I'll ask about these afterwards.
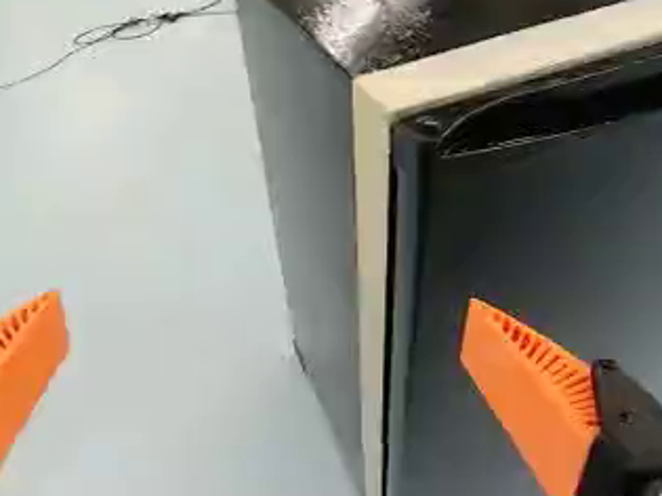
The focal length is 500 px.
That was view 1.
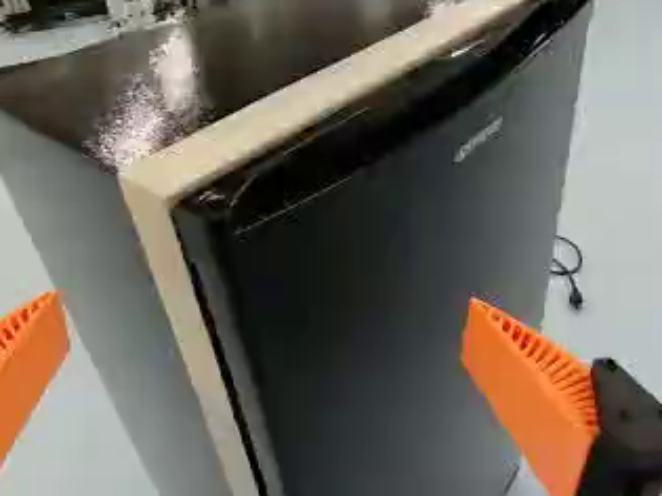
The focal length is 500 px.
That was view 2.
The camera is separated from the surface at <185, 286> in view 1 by 47.4 inches.
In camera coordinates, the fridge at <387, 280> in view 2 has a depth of 13.6 inches.
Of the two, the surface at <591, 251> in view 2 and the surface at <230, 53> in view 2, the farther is the surface at <591, 251> in view 2.
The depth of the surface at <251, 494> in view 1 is 34.4 inches.
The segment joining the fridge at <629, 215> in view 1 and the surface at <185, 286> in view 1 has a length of 39.3 inches.
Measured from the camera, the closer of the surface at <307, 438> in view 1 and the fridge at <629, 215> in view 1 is the fridge at <629, 215> in view 1.
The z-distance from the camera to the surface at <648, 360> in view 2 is 43.2 inches.
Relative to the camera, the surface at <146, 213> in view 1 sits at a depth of 55.2 inches.
